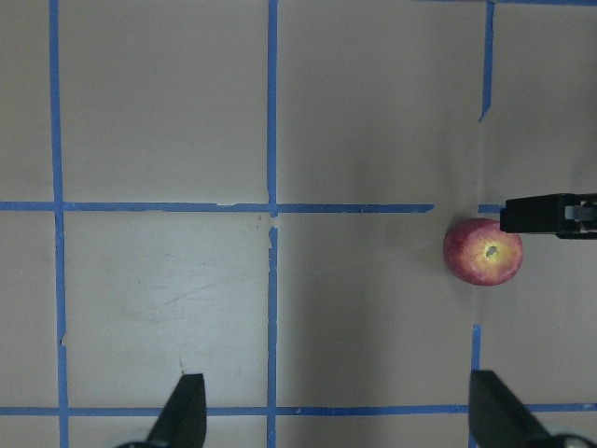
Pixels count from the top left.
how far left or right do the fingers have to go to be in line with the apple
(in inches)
Estimate: 6.6 inches to the right.
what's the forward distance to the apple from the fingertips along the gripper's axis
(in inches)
I'd say 11.0 inches.
